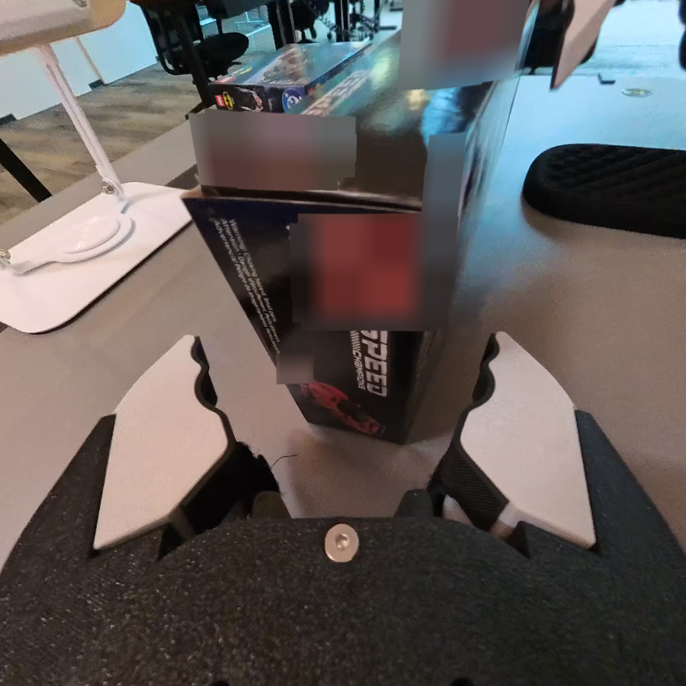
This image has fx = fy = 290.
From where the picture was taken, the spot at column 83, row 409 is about 195 millimetres away.
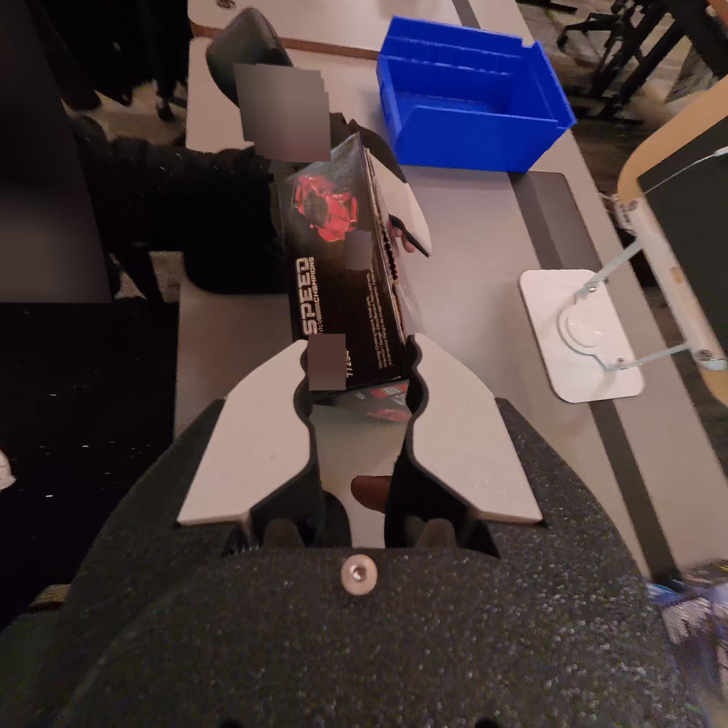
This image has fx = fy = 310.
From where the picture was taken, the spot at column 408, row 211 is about 226 millimetres away.
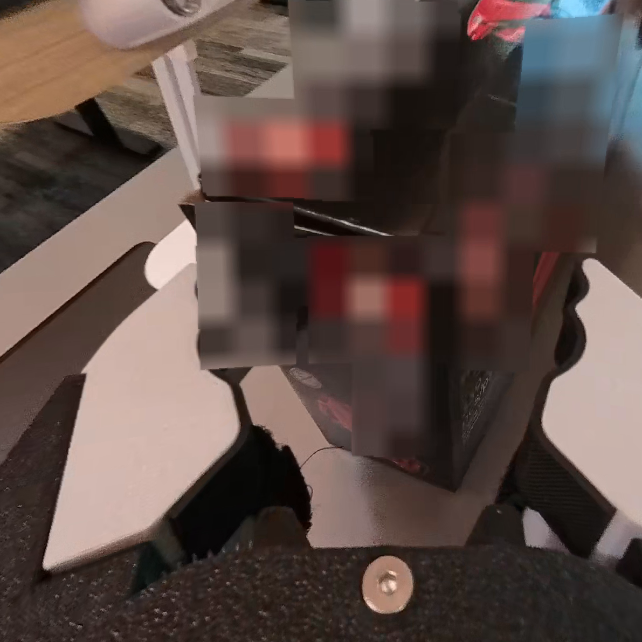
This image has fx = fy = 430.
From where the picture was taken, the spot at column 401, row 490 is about 184 millimetres away.
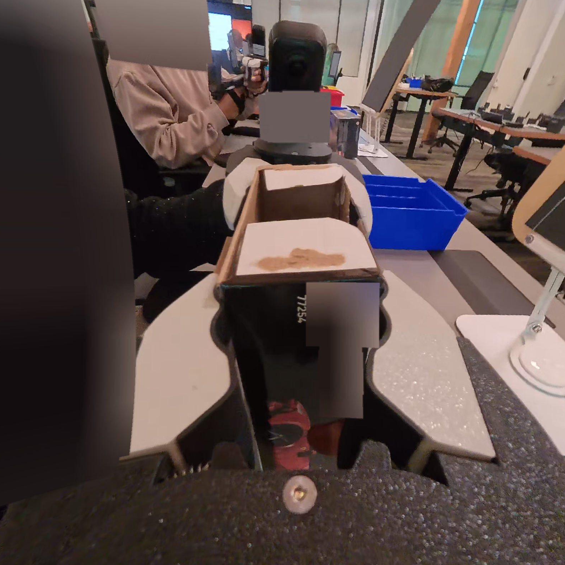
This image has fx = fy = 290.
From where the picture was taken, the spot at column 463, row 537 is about 40 millimetres away.
